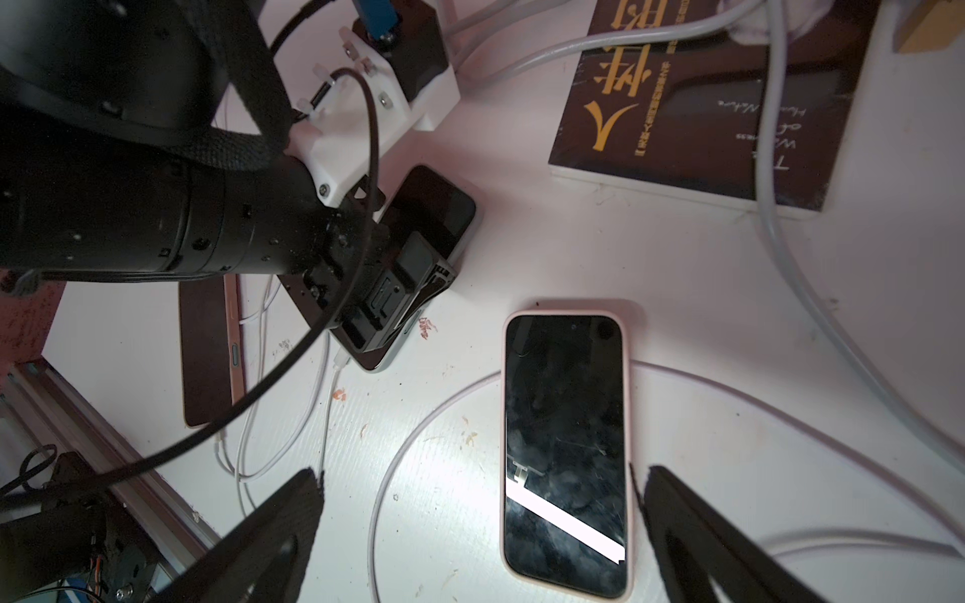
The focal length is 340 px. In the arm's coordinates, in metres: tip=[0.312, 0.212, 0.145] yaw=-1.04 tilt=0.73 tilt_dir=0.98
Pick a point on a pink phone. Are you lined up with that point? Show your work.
Pink phone: at (567, 444)
Where the gripper would land, going straight down: (549, 421)
Offset right in the picture ≈ 0.010 m
Offset up in the picture ≈ -0.012 m
Picture right, in the arm's axes = (cos(yaw), sin(yaw)) = (cos(-1.04), sin(-1.04)) = (0.506, -0.862)
Picture up, in the arm's axes = (-sin(yaw), cos(yaw)) = (0.862, 0.506)
Move = offset right · picture right + offset up · picture up = 0.010 · (0.506, -0.862) + (-0.012) · (0.862, 0.506) = (-0.005, -0.015) m
New position = tip + move = (0.312, 0.212) + (-0.005, -0.015) = (0.307, 0.197) m
Length of the move = √((-0.005)² + (-0.015)²) = 0.016 m
Lined up (within 0.02 m)? 0.016 < 0.02, so yes
